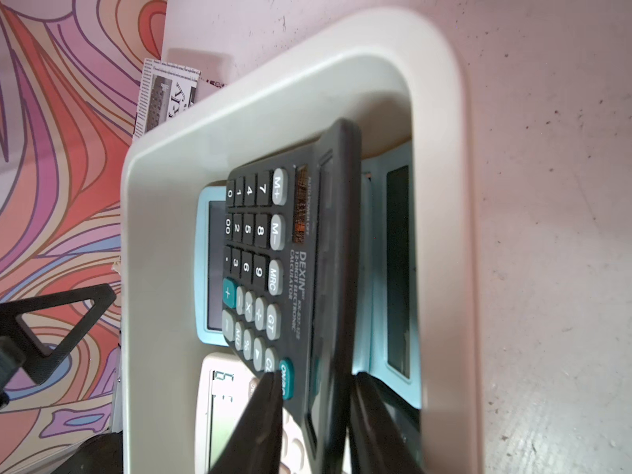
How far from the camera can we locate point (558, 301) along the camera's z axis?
15.8cm

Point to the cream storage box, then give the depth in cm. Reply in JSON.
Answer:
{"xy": [150, 247], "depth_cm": 18.7}

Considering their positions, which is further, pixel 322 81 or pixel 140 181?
pixel 140 181

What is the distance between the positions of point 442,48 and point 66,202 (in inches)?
24.30

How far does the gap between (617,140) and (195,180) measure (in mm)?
260

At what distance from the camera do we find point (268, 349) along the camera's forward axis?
0.397ft

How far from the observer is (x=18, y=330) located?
0.674 ft

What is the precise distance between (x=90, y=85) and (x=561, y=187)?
2.091 feet

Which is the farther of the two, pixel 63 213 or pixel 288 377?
pixel 63 213

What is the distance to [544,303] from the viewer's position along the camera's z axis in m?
0.162

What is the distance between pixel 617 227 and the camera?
14.3 cm

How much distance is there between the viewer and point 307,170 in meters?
0.105

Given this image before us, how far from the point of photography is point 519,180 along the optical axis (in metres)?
0.169

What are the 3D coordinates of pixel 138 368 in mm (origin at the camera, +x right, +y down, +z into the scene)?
(-120, 83, 182)

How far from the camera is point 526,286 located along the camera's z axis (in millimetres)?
167

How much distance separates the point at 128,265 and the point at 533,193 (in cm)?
26.6

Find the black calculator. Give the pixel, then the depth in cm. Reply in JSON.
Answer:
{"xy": [281, 254], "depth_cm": 11.9}

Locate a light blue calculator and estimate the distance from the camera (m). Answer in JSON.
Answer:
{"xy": [206, 262], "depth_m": 0.203}

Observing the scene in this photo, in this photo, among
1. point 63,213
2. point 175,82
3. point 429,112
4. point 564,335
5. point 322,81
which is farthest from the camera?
point 63,213

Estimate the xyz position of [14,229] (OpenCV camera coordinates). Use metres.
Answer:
(-0.482, -0.011, 0.431)
